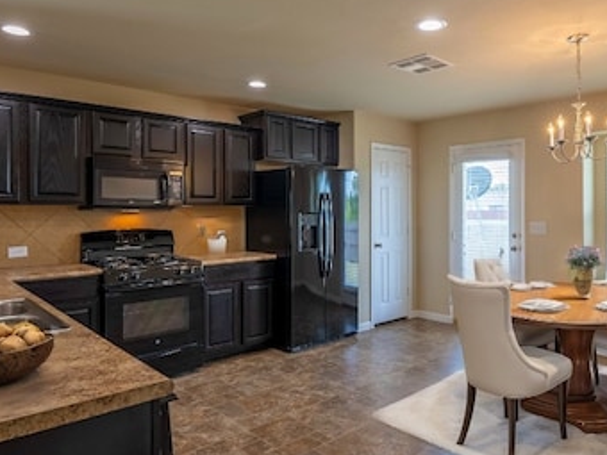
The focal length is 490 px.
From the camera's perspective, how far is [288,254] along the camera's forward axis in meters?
4.86

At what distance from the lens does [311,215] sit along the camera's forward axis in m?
4.98

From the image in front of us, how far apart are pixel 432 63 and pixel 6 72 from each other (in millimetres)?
3328

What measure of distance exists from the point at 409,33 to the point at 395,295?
3644 mm

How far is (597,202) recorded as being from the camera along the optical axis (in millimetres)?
4512

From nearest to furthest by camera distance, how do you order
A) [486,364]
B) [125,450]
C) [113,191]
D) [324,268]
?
[125,450]
[486,364]
[113,191]
[324,268]

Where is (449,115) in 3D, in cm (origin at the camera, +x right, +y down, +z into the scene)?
(172, -132, 557)

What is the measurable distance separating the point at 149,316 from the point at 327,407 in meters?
1.63

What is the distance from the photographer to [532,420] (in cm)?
311

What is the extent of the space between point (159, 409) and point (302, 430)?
75.1 inches

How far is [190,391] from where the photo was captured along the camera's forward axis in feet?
12.8

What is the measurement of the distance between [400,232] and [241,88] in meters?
2.65

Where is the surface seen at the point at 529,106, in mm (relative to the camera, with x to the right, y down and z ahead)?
(2380, -1274, 4888)

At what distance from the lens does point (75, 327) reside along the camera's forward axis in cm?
214

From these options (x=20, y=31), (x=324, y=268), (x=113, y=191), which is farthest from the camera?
(x=324, y=268)

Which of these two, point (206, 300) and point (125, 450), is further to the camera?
point (206, 300)

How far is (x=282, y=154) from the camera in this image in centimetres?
515

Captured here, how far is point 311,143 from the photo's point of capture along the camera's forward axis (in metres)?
5.37

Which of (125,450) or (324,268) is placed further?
(324,268)

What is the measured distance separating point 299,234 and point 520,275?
2412mm

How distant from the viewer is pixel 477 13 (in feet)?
8.62

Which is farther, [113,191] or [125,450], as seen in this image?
[113,191]

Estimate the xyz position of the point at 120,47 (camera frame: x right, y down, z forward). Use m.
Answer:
(-1.22, -1.23, 3.45)
